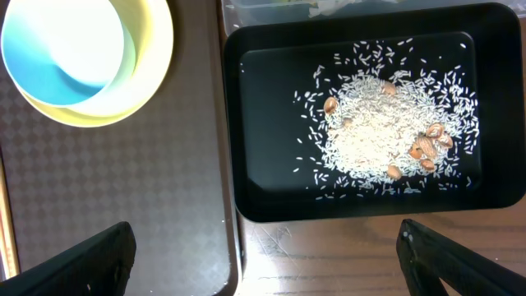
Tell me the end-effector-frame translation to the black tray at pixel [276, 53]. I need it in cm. The TCP reaches the black tray at pixel [276, 53] after a tool-frame translation of 1.6 cm to the right, 4.4 cm up and 23.1 cm forward.
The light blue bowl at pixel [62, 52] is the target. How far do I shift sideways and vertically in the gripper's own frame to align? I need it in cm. The alignment correction needed for the light blue bowl at pixel [62, 52] in the gripper frame is 22.3 cm to the left and 4.5 cm up.
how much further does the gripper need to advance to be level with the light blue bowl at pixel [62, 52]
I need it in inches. The light blue bowl at pixel [62, 52] is 9.4 in ahead.
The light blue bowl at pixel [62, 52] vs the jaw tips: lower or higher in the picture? In the picture, the light blue bowl at pixel [62, 52] appears higher than the jaw tips.
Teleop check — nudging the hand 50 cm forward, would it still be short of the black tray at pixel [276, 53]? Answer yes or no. No
